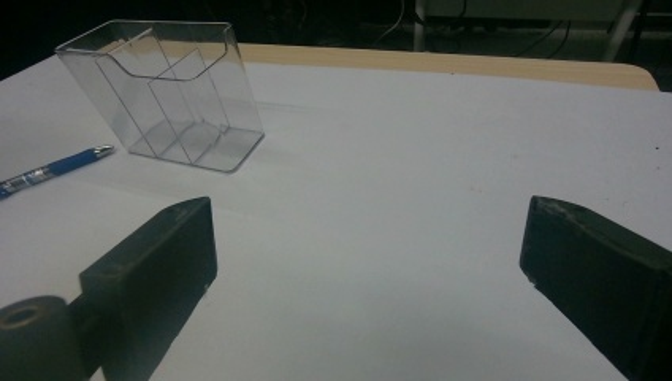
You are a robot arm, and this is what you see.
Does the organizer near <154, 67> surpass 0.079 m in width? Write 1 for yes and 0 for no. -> 1
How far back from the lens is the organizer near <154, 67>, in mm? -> It's roughly 301 mm from the lens.
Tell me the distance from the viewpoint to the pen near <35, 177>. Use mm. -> I'd say 305 mm.
